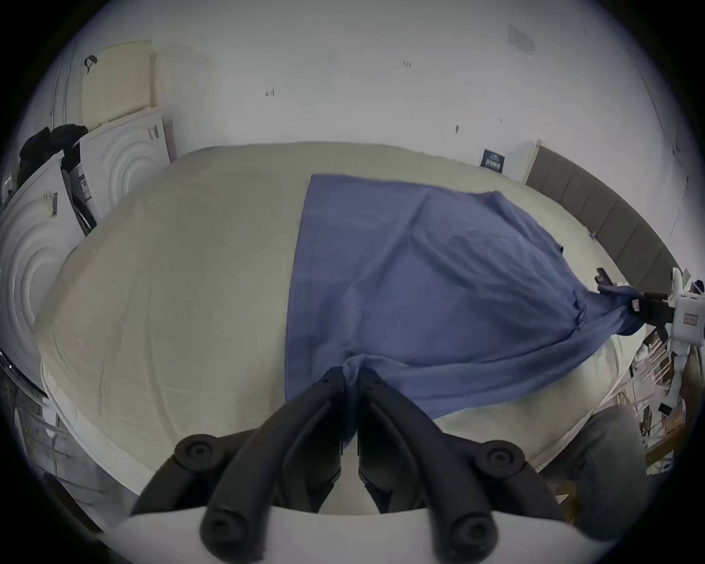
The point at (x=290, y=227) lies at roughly 28 cm from the camera.
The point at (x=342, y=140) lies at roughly 89 cm from the camera.
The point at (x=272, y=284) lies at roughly 22 cm from the camera.
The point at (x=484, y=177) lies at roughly 74 cm from the camera.
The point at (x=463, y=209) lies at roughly 38 cm from the camera.
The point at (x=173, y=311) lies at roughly 17 cm from the camera.
